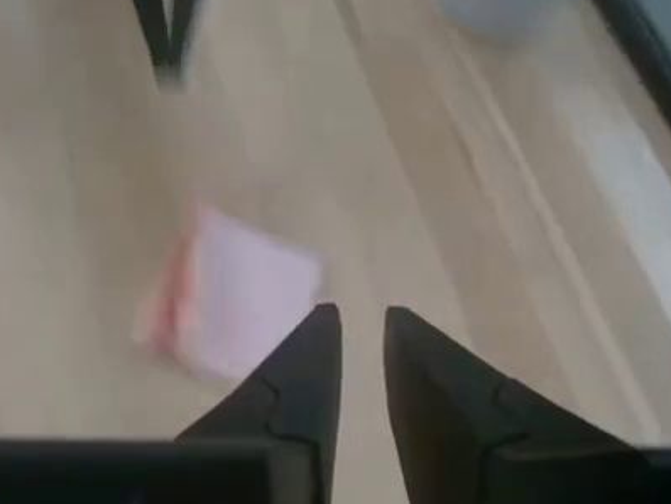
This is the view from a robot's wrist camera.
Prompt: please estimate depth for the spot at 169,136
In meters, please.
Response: 0.300 meters, roughly.

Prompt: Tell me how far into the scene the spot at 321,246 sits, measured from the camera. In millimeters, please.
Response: 302 millimeters.

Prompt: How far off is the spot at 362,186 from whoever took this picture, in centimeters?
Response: The camera is 32.6 centimeters from the spot at 362,186.

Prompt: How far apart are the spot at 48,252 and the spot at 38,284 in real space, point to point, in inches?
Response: Roughly 0.7 inches.

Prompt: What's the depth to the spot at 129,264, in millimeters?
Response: It's roughly 266 millimeters from the lens.

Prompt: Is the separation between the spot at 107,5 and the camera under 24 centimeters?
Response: no

